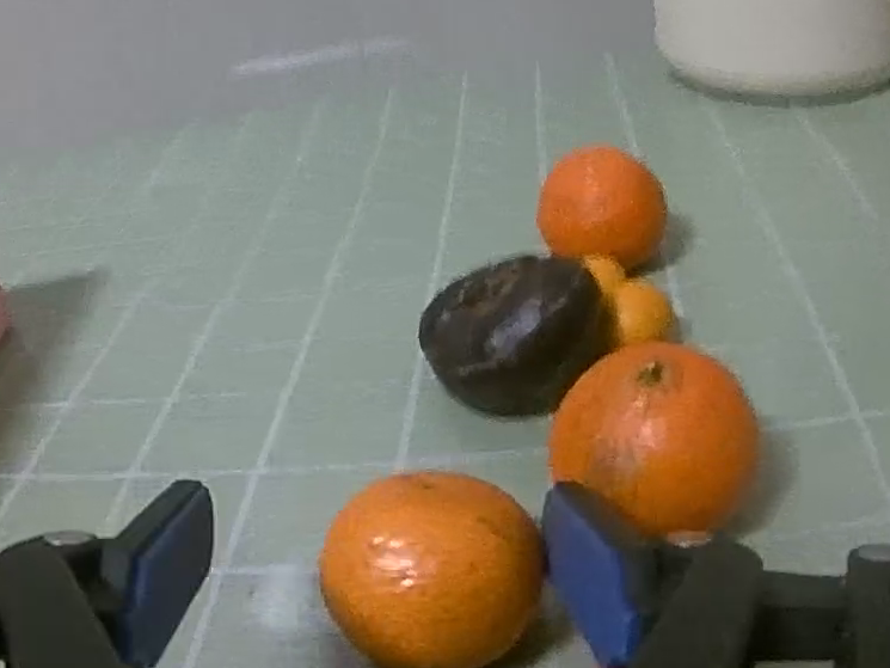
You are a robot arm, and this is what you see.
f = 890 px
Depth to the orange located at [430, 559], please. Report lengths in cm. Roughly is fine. Looks like 15 cm.
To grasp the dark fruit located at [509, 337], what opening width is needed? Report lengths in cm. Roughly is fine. Best guess: 5 cm.
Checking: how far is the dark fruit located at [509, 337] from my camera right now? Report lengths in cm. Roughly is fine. Close to 21 cm.
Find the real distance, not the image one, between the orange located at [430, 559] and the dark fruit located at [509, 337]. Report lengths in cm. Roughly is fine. The distance is about 8 cm.
